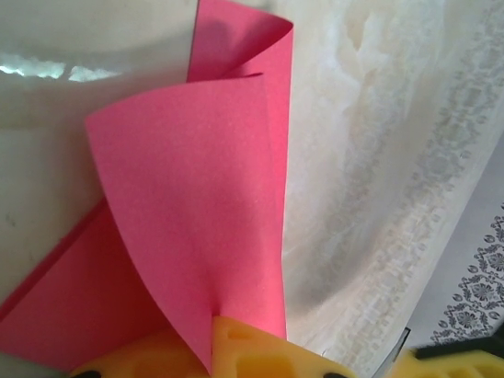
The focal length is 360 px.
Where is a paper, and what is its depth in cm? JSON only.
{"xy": [189, 154], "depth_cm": 6.1}
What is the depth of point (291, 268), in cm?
12.5
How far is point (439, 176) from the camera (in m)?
0.267
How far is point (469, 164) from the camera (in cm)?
36.5
